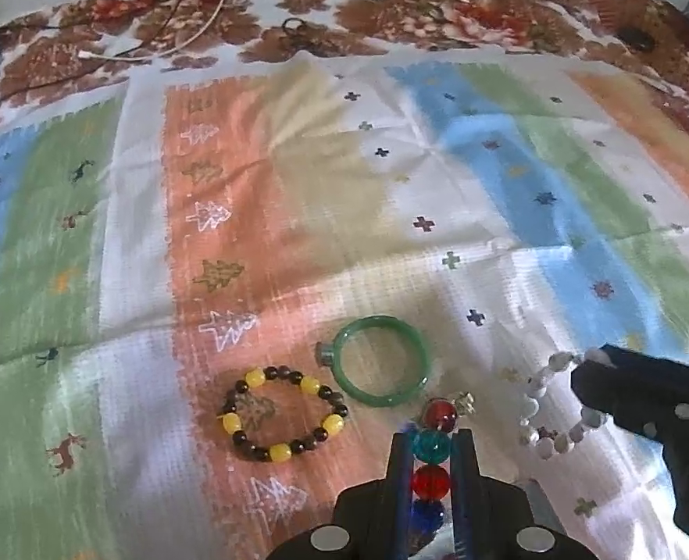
<question>Quick one: depth of the spot at pixel 303,381? Answer in a sentence.</question>
<answer>The spot at pixel 303,381 is at a depth of 334mm.</answer>
<question>Report the depth value at the spot at pixel 120,137. Answer in a sentence.</question>
<answer>Judging by eye, the spot at pixel 120,137 is 506mm from the camera.</answer>
<question>Which is nearer in depth, the spot at pixel 652,417 or the spot at pixel 251,103? Answer in a sentence.</question>
<answer>Of the spot at pixel 652,417 and the spot at pixel 251,103, the lower depth value goes to the spot at pixel 652,417.</answer>
<question>Of the two, the spot at pixel 480,248 and the spot at pixel 536,112, which is closest to the camera? Answer in a sentence.</question>
<answer>From the camera's viewpoint, the closer of the spot at pixel 480,248 and the spot at pixel 536,112 is the spot at pixel 480,248.</answer>
<question>500mm — is the spot at pixel 121,331 closer than that to the camera? (Y/N)</question>
<answer>Y.</answer>
<question>From the spot at pixel 303,381, how far is the spot at pixel 480,248? Answer in a sentence.</question>
<answer>The distance separating the spot at pixel 303,381 and the spot at pixel 480,248 is roughly 194mm.</answer>
